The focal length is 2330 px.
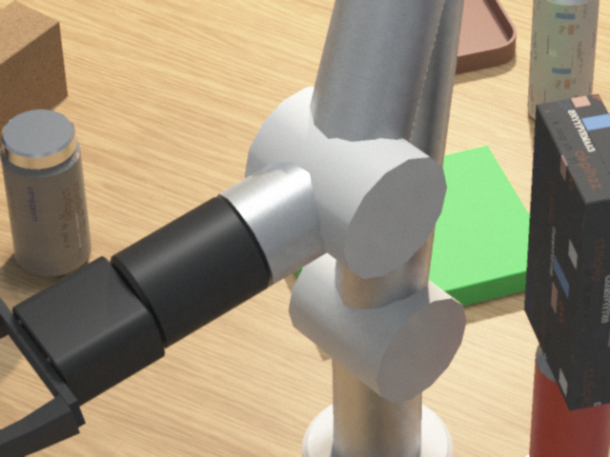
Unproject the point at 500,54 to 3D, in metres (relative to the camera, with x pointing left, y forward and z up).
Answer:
(-0.166, 1.983, 0.148)

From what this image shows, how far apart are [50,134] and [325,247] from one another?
46.3 cm

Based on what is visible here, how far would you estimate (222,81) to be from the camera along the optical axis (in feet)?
6.507

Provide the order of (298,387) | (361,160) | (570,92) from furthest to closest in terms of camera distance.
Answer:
1. (570,92)
2. (298,387)
3. (361,160)

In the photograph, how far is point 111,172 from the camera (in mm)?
1899

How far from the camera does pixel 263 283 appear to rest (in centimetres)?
132.1

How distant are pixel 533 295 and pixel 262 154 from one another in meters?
0.246

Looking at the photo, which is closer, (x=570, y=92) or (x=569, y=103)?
(x=569, y=103)

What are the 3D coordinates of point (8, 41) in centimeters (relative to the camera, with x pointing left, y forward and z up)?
(24.2, 189.9, 15.2)

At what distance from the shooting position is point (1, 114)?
1907mm

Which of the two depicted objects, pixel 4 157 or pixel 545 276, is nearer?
pixel 545 276

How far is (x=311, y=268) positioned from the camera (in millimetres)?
1530

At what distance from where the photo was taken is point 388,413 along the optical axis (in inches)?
61.50

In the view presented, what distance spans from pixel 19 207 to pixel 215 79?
0.288 m

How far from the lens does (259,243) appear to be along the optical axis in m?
1.308

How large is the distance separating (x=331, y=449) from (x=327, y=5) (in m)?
0.560

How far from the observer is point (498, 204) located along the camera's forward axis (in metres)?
1.828
